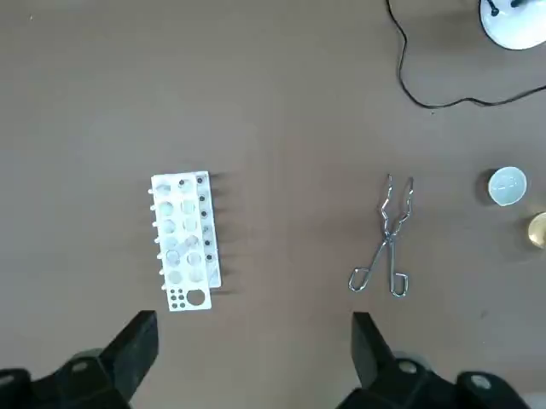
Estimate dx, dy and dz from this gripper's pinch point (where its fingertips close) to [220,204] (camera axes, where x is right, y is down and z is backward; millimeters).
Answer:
(-91, -59, -454)

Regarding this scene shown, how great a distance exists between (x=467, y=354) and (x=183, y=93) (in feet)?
2.408

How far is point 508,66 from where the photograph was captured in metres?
0.559

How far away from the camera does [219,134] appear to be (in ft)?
1.931

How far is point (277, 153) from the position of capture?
592 millimetres

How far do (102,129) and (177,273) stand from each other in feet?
0.974

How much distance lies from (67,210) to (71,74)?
0.801ft

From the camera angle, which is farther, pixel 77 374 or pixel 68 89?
pixel 68 89

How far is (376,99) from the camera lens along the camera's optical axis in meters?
0.573

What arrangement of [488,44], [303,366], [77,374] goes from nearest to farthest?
[77,374], [488,44], [303,366]

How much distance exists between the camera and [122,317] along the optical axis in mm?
652

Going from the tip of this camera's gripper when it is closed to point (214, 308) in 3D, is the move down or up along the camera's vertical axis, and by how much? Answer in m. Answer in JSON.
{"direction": "down", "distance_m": 0.142}

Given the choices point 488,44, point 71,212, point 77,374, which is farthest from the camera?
point 71,212

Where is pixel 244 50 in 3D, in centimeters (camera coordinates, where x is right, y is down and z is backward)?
(-5.1, -27.2, -56.4)

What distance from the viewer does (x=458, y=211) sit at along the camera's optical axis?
60.3 centimetres

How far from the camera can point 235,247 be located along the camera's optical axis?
623mm

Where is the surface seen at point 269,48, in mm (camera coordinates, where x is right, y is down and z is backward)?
(-9, -275, -562)

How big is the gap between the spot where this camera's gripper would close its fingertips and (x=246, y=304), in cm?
50.6

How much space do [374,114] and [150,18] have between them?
1.373ft

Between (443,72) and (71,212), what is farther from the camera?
(71,212)

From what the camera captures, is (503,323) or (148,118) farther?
(503,323)

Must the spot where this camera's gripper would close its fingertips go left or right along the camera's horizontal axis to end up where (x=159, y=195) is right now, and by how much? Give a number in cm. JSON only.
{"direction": "left", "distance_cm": 17.1}

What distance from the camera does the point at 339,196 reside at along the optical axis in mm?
603

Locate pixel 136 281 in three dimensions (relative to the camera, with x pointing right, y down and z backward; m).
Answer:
(-0.268, 0.140, -0.638)

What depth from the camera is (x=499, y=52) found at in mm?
556

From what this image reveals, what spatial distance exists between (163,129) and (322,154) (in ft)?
0.945

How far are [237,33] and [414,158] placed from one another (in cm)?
37.7
